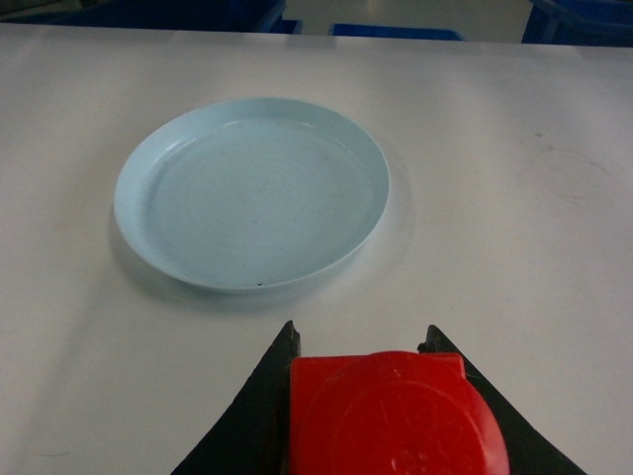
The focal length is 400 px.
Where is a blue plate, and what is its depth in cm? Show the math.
Pixel: (252, 193)
Endpoints: (113, 214), (390, 176)
Size in pixels = √((390 - 113)² + (214 - 176)²) = 280 px
Actual size ≈ 18.3 cm
Distance = focal length · actual size / size in pixels = 400 · 18.3 / 280 = 26.1 cm
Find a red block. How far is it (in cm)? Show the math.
Pixel: (391, 417)
Endpoints: (290, 413), (492, 413)
Size in pixels = 492 - 290 = 202 px
Actual size ≈ 3.2 cm
Distance = focal length · actual size / size in pixels = 400 · 3.2 / 202 = 6.3 cm
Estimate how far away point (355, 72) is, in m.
0.399
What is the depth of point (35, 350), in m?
0.213
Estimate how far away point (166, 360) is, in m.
0.211
